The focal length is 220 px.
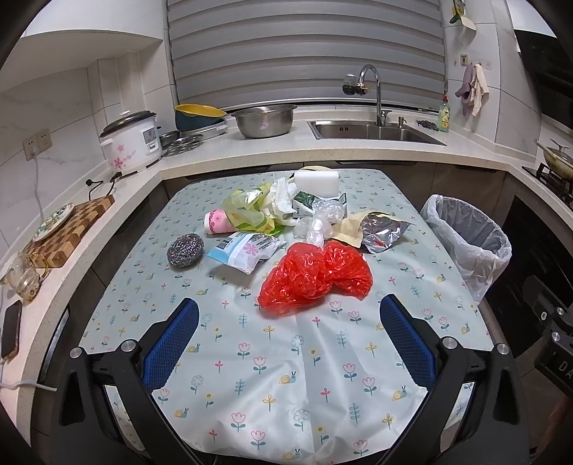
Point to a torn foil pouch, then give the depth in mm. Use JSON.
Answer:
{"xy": [380, 231], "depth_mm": 358}

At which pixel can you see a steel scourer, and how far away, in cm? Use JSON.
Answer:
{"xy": [186, 250], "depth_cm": 36.4}

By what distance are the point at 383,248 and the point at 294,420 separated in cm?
30.2

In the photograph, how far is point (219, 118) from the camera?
959 mm

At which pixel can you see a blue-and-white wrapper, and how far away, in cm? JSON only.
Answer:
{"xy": [245, 249], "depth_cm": 33.6}

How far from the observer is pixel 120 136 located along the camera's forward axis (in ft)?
1.932

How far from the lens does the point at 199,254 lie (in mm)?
384

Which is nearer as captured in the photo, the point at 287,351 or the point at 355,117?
the point at 287,351

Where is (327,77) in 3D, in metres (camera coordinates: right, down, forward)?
(0.225, -0.852, 0.992)

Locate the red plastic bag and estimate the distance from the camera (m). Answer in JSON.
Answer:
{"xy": [316, 274], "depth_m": 0.260}

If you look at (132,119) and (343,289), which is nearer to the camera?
(343,289)

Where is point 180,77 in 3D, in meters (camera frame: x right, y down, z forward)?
(-0.614, -0.896, 0.945)

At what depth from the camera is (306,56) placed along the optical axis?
35.84 inches

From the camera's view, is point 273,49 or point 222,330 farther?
point 273,49

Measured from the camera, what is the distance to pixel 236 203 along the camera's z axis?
0.342m

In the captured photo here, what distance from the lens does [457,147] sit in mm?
698

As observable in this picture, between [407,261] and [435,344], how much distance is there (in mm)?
308

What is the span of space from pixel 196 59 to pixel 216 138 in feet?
1.840

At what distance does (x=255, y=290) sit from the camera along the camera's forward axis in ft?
1.082

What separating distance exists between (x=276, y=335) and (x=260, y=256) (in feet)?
0.432

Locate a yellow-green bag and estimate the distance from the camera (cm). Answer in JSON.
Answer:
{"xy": [251, 211], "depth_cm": 35.1}

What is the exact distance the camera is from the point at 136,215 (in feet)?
1.807
